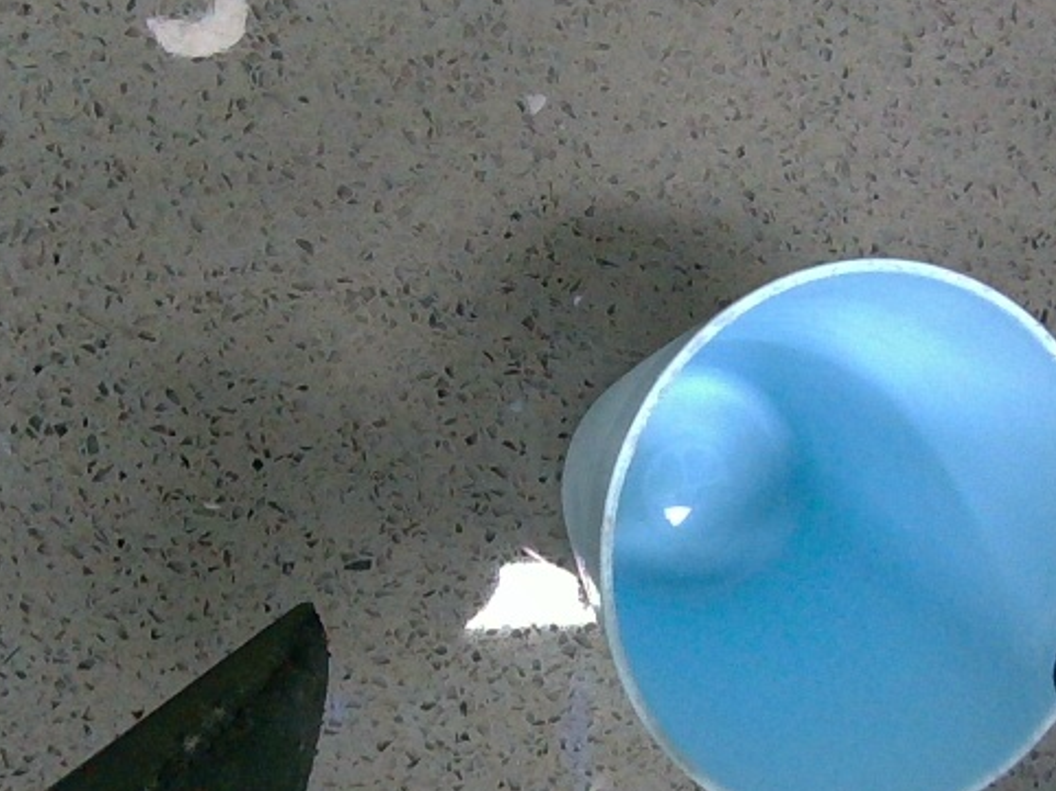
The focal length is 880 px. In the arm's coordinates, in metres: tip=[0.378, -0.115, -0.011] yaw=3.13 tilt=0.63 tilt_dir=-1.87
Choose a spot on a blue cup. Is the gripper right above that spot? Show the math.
Blue cup: at (816, 614)
Spot straight below the gripper: (558, 597)
Gap right in the image ≈ 0.047 m
Gap up in the image ≈ -0.001 m
Image right, in the arm's axes = (cos(yaw), sin(yaw)) = (cos(3.13), sin(3.13)) = (-1.000, 0.012)
Image up, in the arm's axes = (-sin(yaw), cos(yaw)) = (-0.012, -1.000)
Move = gap right × image right + gap up × image up = 0.047 × (-1.000, 0.012) + (-0.001) × (-0.012, -1.000) = (-0.047, 0.002) m
Target = tip + move = (0.378, -0.115) + (-0.047, 0.002) = (0.331, -0.113) m
Length of the move = √((-0.047)² + 0.002²) = 0.047 m
Lined up (within 0.02 m)? 0.047 ≥ 0.02, so no
